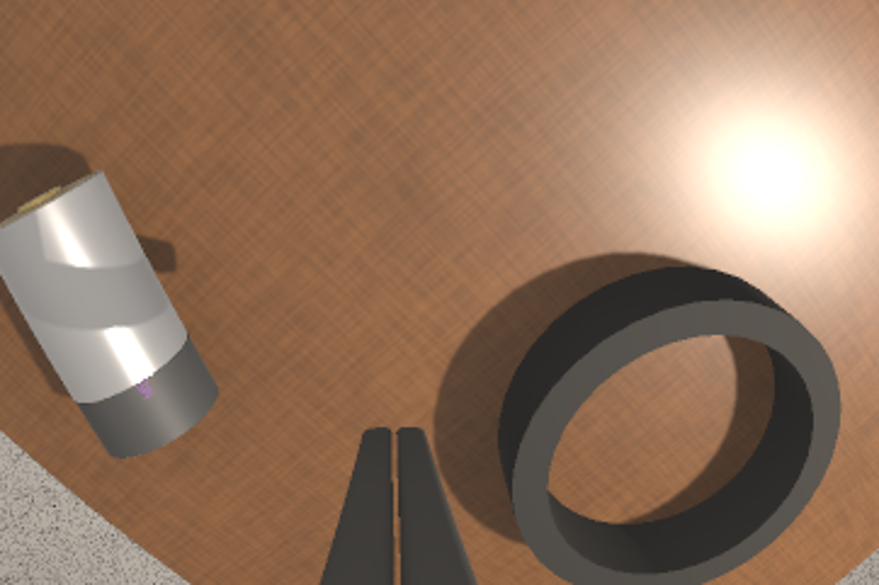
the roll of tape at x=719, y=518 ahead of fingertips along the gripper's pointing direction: 5.6 centimetres
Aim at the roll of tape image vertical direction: down
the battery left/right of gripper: left
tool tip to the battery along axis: 3.3 centimetres
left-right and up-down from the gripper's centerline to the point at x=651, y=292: 6.4 centimetres to the right, 0.5 centimetres up
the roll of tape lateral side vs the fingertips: right
